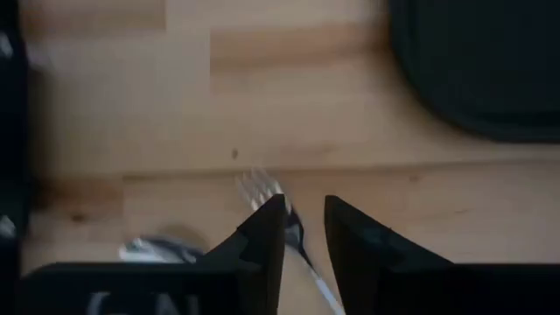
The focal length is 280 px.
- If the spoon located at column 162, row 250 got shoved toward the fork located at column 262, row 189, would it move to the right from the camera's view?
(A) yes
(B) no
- A
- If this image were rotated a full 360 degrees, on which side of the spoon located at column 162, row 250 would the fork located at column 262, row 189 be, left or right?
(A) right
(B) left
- A
